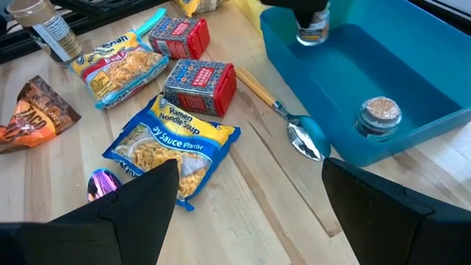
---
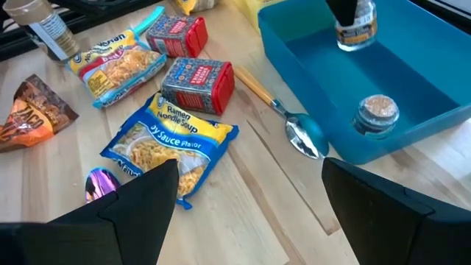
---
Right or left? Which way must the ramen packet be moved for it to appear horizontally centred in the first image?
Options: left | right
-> right
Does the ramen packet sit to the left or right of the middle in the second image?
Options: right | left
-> left
